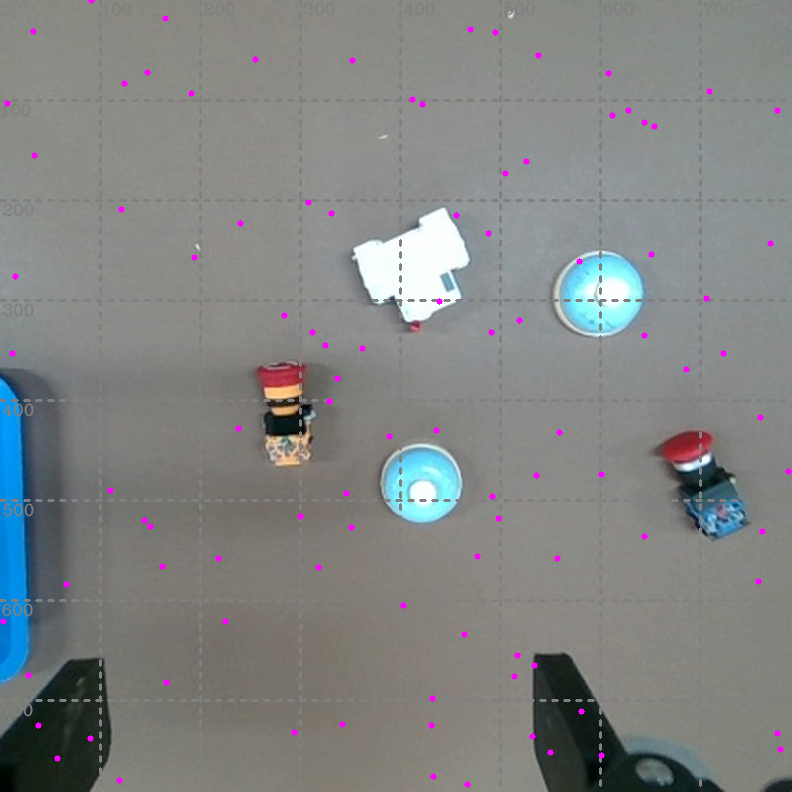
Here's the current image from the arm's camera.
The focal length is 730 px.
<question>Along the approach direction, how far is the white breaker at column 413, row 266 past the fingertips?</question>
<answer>0.381 metres</answer>
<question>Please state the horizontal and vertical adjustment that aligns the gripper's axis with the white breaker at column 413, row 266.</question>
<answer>0.048 metres right, 0.118 metres up</answer>
